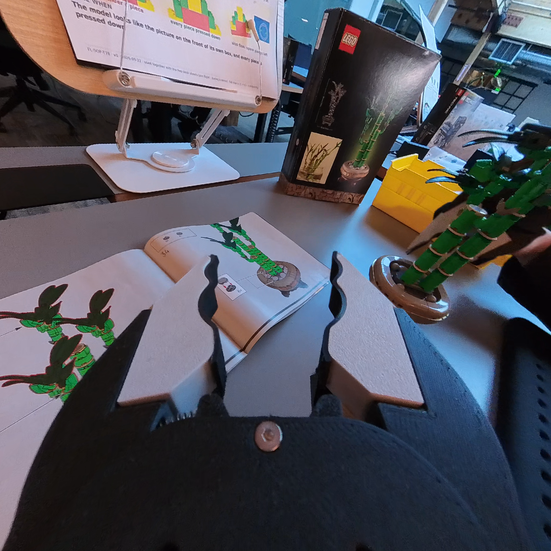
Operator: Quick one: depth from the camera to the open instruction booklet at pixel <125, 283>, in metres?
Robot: About 0.231 metres from the camera.
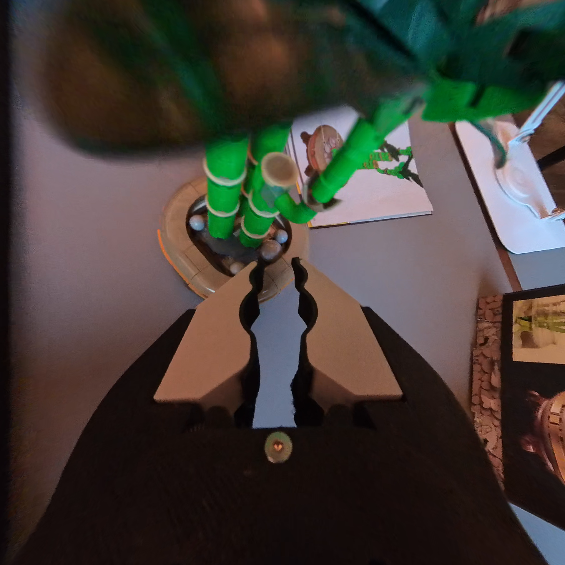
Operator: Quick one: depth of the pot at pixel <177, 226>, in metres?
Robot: About 0.147 metres from the camera.
